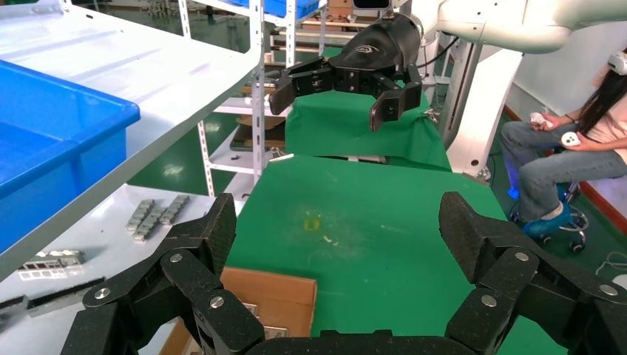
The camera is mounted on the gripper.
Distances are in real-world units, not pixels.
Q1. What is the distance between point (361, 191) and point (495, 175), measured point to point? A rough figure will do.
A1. 230 cm

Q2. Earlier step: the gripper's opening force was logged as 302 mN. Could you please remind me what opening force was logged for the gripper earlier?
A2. 302 mN

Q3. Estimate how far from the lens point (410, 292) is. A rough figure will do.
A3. 58 cm

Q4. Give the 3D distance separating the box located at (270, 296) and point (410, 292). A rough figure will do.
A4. 25 cm

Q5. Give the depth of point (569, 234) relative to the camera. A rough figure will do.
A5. 213 cm

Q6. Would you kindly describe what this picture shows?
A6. A black gripper is held over a green work surface, with another robot arm ahead, white shelving with a blue bin on the left, a cardboard box below and a seated person on the right.

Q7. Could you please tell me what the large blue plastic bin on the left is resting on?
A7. The blue bin is on a white shelf.

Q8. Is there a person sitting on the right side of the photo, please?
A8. Yes, a person is sitting on the right side.

